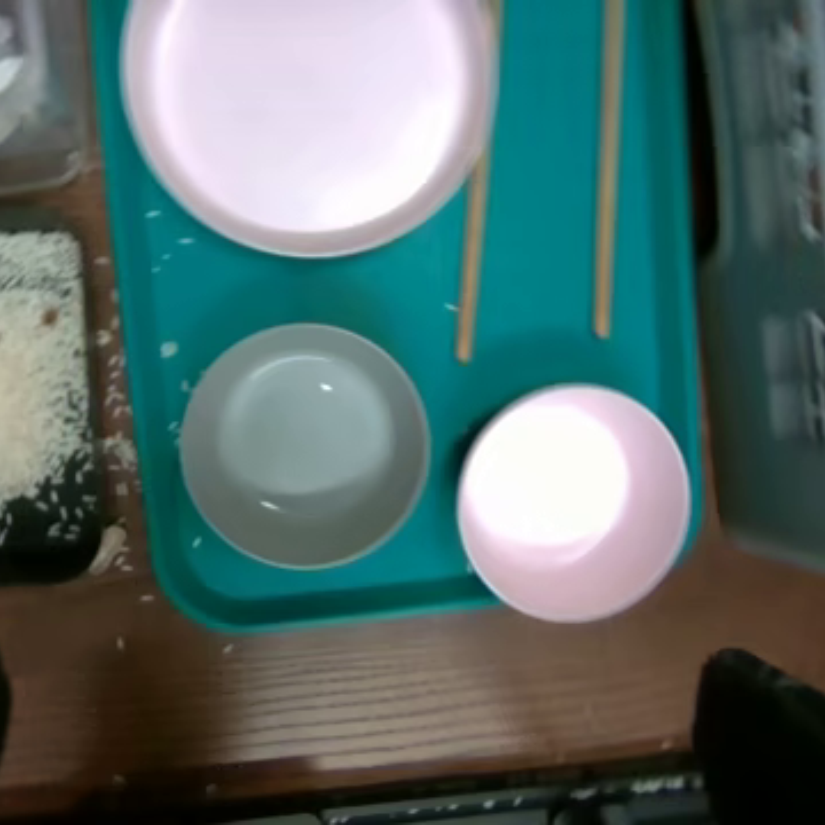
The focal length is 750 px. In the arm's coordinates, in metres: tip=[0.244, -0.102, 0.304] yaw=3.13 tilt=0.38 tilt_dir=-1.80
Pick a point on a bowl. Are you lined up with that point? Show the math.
Bowl: at (303, 434)
Spot straight below the gripper: (303, 428)
Error right in the image ≈ 0.000 m
Error up in the image ≈ -0.003 m
Image right, in the arm's axes = (cos(yaw), sin(yaw)) = (cos(3.13), sin(3.13)) = (-1.000, 0.012)
Image up, in the arm's axes = (-sin(yaw), cos(yaw)) = (-0.012, -1.000)
Move = error right × image right + error up × image up = 0.000 × (-1.000, 0.012) + (-0.003) × (-0.012, -1.000) = (0.000, 0.003) m
Goal = tip + move = (0.244, -0.102) + (0.000, 0.003) = (0.244, -0.099) m
Distance to move = √(0.000² + 0.003²) = 0.003 m
Lined up (within 0.02 m)? 0.003 < 0.02, so yes
